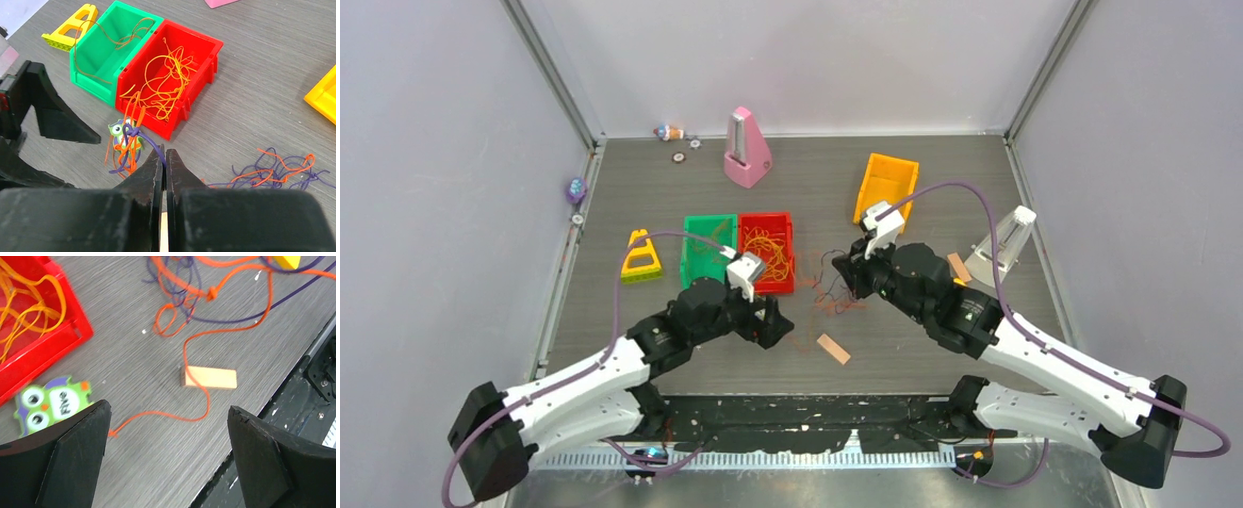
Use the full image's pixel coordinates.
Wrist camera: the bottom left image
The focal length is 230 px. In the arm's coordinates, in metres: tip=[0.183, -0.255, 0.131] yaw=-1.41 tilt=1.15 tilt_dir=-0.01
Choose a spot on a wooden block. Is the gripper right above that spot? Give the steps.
Wooden block: at (211, 377)
Going straight down, the gripper lands at: (132, 422)
Error right in the picture ≈ 0.096 m
Error up in the picture ≈ 0.058 m
Picture right, in the arm's axes = (cos(yaw), sin(yaw)) = (cos(-1.41), sin(-1.41)) = (0.160, -0.987)
Picture up, in the arm's axes = (-sin(yaw), cos(yaw)) = (0.987, 0.160)
Move = error right × picture right + error up × picture up = 0.096 × (0.160, -0.987) + 0.058 × (0.987, 0.160) = (0.073, -0.085) m
New position = tip + move = (0.183, -0.255) + (0.073, -0.085) = (0.256, -0.340) m
Length of the move = √(0.073² + (-0.085)²) = 0.112 m
Lined up (within 0.02 m)? 0.112 ≥ 0.02, so no
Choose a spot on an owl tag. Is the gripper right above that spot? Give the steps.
Owl tag: at (53, 403)
Going straight down, the gripper lands at: (132, 422)
Error right in the picture ≈ -0.082 m
Error up in the picture ≈ 0.015 m
Picture right, in the arm's axes = (cos(yaw), sin(yaw)) = (cos(-1.41), sin(-1.41)) = (0.160, -0.987)
Picture up, in the arm's axes = (-sin(yaw), cos(yaw)) = (0.987, 0.160)
Move = error right × picture right + error up × picture up = -0.082 × (0.160, -0.987) + 0.015 × (0.987, 0.160) = (0.002, 0.083) m
New position = tip + move = (0.183, -0.255) + (0.002, 0.083) = (0.185, -0.172) m
Length of the move = √(0.002² + 0.083²) = 0.083 m
Lined up (within 0.02 m)? 0.083 ≥ 0.02, so no
